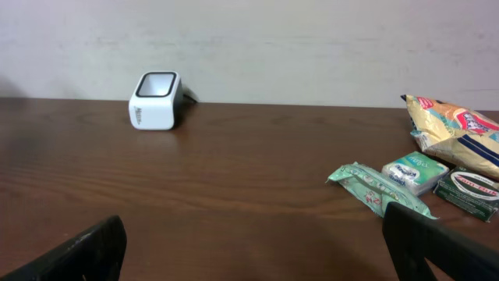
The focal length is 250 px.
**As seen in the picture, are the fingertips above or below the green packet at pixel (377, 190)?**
below

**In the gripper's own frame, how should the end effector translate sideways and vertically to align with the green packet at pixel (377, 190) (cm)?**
15.3 cm right, then 10.6 cm down

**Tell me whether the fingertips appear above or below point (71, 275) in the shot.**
above

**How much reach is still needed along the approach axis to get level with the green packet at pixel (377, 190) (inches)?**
6.9 in

